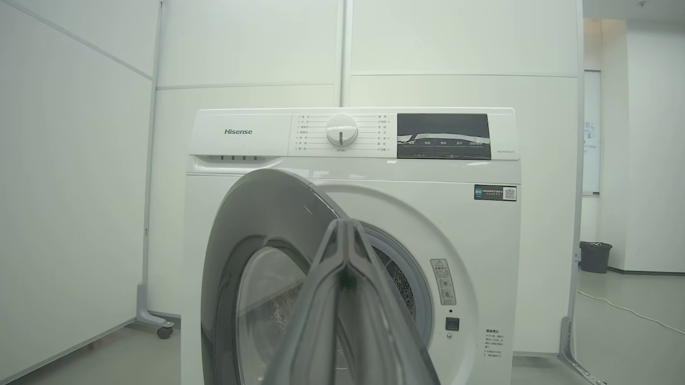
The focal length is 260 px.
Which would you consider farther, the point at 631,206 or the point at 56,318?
the point at 631,206

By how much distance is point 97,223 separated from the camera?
38.47 inches

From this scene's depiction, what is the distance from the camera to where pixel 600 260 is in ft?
7.715

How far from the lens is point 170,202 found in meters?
1.166

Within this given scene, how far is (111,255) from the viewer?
1.043 m

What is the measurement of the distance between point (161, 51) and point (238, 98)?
0.456m

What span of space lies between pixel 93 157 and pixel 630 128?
13.199ft

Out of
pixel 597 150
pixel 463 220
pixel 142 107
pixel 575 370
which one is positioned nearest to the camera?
pixel 463 220

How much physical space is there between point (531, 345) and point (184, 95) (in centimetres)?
181.5

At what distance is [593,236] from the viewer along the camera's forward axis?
8.834 ft

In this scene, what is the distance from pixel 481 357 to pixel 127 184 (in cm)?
134.8

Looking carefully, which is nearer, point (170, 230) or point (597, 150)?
point (170, 230)

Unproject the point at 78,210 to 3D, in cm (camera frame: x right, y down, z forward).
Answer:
(-94.2, 8.2, 90.2)

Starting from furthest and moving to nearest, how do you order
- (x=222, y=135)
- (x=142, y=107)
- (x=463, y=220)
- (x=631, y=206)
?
(x=631, y=206) > (x=142, y=107) > (x=222, y=135) > (x=463, y=220)

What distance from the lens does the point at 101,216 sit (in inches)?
39.00

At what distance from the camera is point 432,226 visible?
0.434 meters

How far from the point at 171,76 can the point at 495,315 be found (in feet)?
4.779

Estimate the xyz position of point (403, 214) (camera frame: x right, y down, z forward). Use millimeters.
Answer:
(104, 46, 443)

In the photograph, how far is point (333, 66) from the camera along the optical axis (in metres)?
1.092

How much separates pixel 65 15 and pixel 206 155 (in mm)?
887

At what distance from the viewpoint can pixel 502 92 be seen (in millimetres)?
1011

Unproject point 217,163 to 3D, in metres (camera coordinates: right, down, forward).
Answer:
(-0.227, -0.043, 0.477)

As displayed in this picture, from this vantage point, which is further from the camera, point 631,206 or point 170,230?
point 631,206
